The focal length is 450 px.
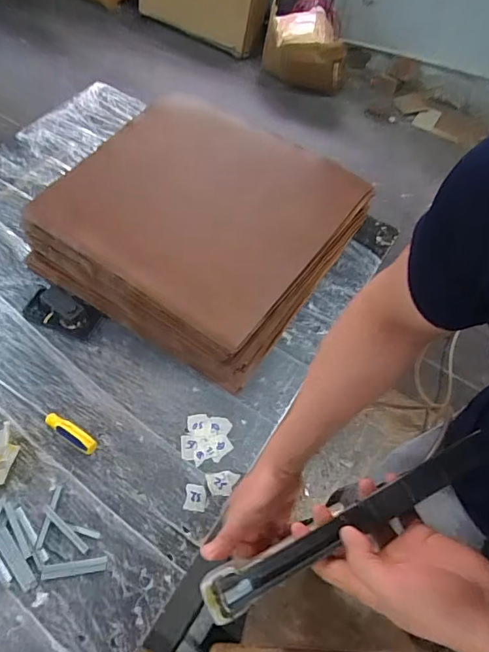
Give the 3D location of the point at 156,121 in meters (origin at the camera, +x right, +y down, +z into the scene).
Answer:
(-0.224, -0.521, 1.139)

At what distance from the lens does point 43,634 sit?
2.301ft

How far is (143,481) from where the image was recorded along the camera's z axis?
32.74 inches

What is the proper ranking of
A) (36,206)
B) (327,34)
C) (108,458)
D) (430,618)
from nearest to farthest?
(430,618)
(108,458)
(36,206)
(327,34)

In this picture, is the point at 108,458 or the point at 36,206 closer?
the point at 108,458

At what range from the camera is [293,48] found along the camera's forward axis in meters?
2.212

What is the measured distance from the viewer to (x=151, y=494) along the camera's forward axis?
820 millimetres

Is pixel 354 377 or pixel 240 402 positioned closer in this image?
pixel 354 377

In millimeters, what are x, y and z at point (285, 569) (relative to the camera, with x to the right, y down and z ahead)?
(36, 217, 396)

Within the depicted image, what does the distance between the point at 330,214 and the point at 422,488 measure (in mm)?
804

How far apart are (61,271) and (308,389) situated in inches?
27.82

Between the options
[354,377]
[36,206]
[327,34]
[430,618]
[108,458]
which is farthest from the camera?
[327,34]

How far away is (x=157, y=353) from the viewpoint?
96.0 centimetres

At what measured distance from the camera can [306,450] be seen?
52.5 cm

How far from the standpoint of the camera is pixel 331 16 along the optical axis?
7.574 feet

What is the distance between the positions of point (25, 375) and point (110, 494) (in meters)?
0.310

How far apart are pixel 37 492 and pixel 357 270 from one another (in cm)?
83.6

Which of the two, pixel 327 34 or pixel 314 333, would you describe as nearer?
pixel 314 333

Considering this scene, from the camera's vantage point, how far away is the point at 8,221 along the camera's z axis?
1.112m

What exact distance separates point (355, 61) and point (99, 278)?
2.301m

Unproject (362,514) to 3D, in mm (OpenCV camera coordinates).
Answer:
(108, 173, 408)

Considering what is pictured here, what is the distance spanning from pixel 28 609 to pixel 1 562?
0.088 m

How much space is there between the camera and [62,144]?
4.113ft
